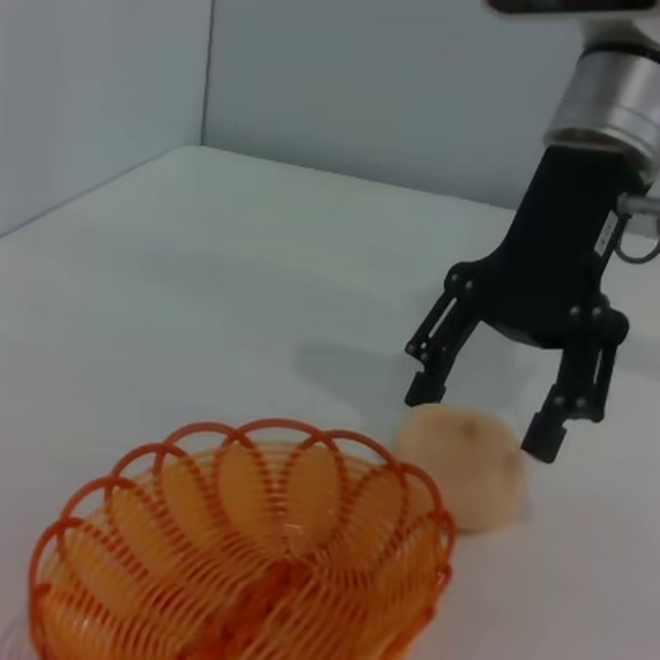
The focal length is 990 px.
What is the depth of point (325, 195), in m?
0.881
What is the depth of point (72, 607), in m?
0.337
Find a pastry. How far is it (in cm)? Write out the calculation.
Location: (462, 474)
Edge pixels: (422, 406), (518, 518)
Size in the image = sqrt((518 - 422)^2 + (518 - 406)^2) = 148 px
Physical size ≈ 6.8 cm
Depth = focal length * physical size / size in the image = 990 * 6.8 / 148 = 45.5 cm
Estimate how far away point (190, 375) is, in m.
0.559
